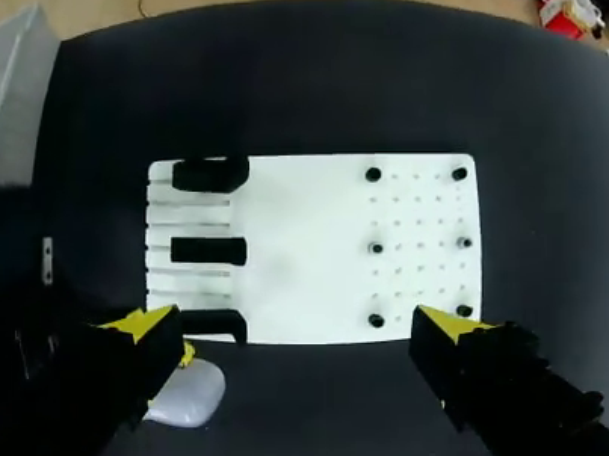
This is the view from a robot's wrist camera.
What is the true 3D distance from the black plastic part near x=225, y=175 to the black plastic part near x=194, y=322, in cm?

11.6

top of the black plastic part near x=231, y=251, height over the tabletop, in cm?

4.2

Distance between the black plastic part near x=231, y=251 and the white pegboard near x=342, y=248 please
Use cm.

8.7

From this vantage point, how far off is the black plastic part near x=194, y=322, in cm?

22.3

